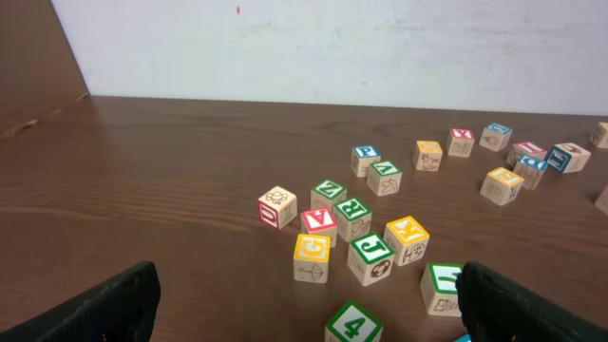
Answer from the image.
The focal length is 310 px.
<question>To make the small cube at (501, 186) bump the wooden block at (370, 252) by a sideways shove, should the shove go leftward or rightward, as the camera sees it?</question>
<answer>leftward</answer>
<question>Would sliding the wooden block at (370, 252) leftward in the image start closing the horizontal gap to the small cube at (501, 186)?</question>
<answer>no</answer>
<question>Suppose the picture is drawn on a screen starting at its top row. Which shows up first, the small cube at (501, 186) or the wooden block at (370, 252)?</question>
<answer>the small cube</answer>
